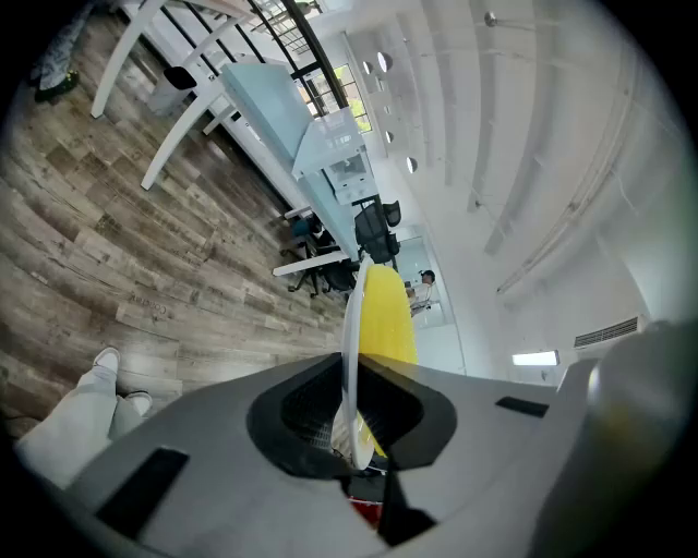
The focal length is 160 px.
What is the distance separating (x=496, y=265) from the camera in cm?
332.3

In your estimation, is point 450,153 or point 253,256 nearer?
point 253,256

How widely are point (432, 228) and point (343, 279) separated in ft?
14.54

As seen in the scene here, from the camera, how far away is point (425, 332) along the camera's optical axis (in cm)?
381.0

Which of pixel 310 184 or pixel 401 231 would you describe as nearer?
pixel 310 184

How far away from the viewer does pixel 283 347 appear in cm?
128.3

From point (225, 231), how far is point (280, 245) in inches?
23.59

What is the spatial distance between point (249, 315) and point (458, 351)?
4389mm

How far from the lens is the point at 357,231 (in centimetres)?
170.4

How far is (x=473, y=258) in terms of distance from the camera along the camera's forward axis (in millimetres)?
3824

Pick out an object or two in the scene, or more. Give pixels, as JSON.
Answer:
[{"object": "corn", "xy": [387, 317]}, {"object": "plate", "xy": [352, 350]}]

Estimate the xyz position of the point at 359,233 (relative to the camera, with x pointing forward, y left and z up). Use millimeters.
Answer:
(1740, -144, 446)

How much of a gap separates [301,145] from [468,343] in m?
4.68

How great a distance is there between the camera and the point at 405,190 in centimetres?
545.9

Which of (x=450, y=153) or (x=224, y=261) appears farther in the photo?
(x=450, y=153)

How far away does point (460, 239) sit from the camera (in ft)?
13.71

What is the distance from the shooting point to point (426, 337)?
3.76 meters

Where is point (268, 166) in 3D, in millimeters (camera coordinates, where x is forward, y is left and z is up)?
(1343, 746, 1057)
